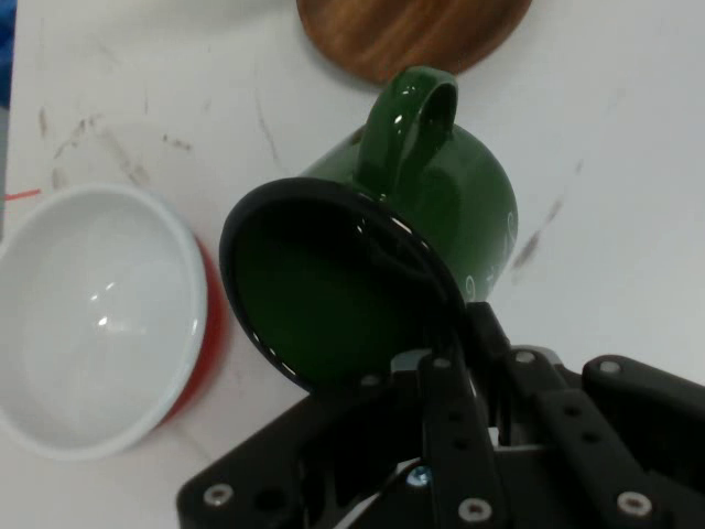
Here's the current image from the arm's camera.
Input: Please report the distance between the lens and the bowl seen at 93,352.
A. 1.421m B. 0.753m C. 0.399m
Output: C
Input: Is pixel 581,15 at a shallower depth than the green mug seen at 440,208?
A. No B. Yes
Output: A
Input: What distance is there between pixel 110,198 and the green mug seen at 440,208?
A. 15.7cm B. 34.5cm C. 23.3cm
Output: C
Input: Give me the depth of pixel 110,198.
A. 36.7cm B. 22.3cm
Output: A
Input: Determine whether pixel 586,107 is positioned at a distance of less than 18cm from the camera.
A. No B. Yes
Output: A
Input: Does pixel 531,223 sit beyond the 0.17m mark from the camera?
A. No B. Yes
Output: B
